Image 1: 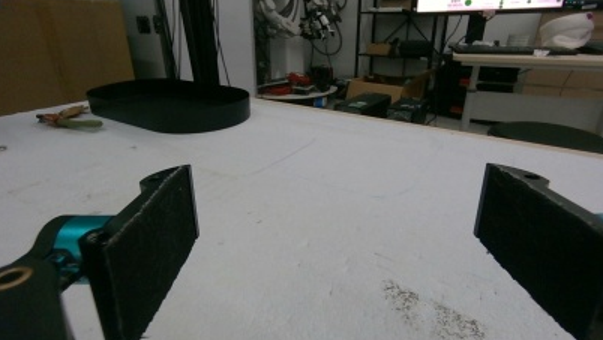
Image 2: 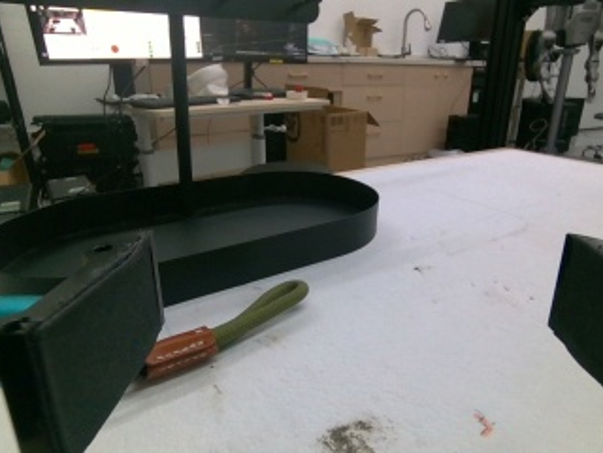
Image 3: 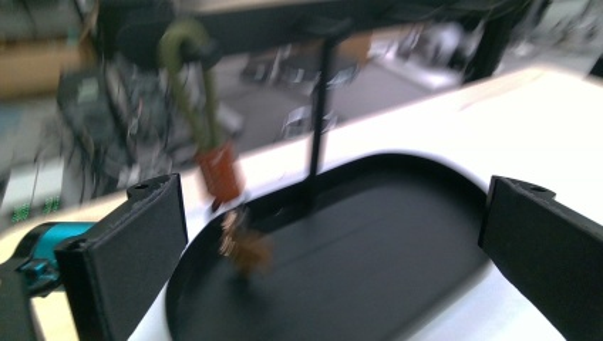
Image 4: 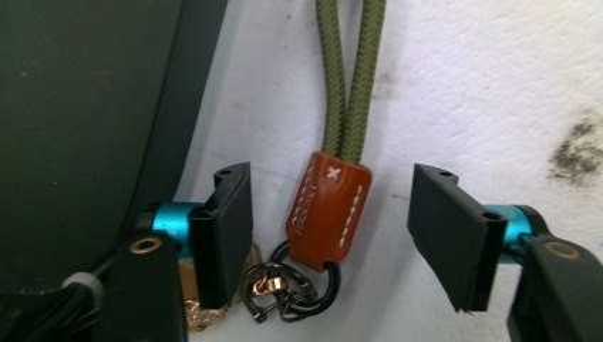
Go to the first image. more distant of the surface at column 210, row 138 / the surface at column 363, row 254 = The surface at column 210, row 138.
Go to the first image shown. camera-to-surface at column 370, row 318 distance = 0.164 m.
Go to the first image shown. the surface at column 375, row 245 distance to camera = 0.215 m.
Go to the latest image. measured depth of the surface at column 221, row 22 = 0.108 m.
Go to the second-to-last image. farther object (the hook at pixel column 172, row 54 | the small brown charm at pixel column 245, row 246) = The small brown charm.
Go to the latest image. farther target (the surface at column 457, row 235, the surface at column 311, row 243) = The surface at column 311, row 243.
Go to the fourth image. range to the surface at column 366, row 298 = 0.114 m.
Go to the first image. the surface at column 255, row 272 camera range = 0.193 m.
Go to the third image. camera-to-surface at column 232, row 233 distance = 0.229 m.
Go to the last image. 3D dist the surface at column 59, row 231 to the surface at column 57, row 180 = 0.020 m.
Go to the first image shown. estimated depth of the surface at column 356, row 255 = 0.206 m.
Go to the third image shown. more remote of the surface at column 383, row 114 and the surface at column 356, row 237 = The surface at column 383, row 114.
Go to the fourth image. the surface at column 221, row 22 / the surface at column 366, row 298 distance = 0.113 m.
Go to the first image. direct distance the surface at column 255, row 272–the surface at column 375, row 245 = 0.080 m.
